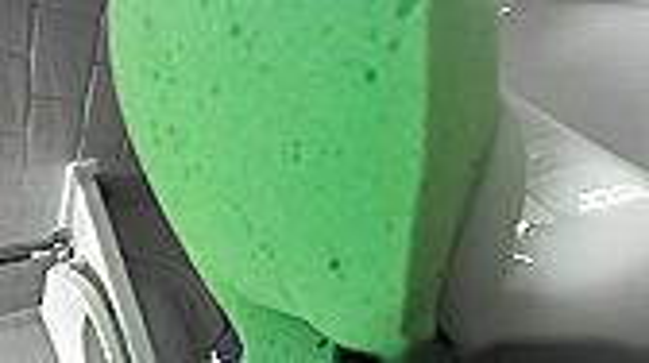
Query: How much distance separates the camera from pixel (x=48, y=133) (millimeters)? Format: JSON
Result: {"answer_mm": 611}
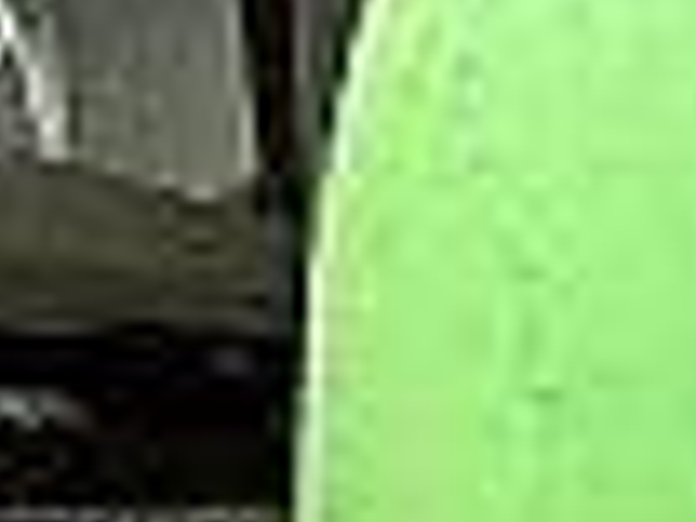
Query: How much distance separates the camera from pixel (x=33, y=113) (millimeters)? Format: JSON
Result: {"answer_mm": 651}
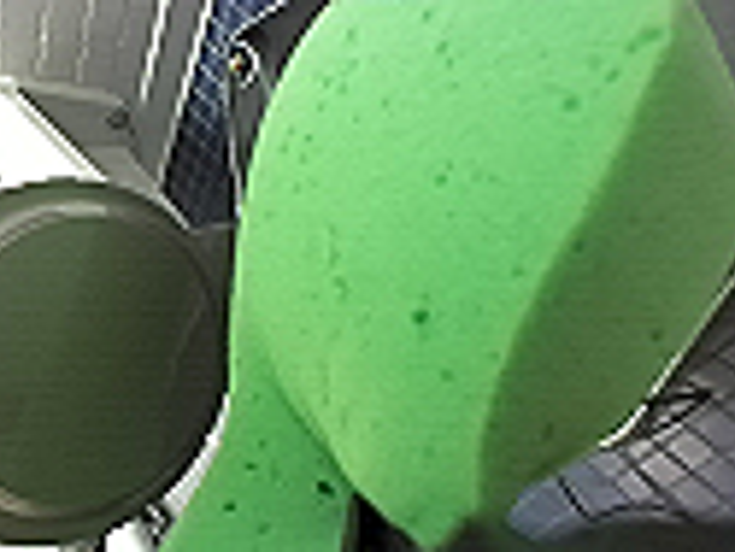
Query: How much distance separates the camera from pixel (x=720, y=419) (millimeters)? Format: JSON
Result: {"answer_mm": 752}
